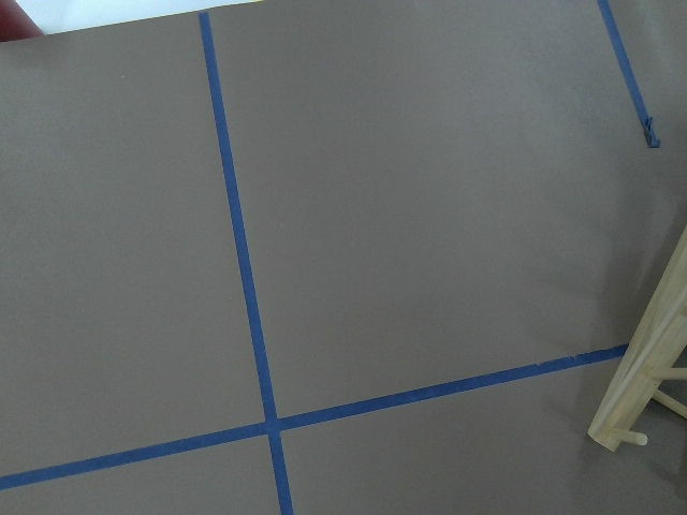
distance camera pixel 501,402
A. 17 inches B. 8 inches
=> A
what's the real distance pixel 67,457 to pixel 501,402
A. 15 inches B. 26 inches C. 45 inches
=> A
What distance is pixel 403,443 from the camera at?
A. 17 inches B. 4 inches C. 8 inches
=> A
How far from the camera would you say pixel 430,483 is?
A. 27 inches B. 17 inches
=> B
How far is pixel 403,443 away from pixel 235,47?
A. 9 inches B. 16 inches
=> B
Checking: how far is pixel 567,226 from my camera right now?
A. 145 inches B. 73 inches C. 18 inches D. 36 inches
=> C
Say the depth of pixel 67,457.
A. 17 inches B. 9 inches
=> A
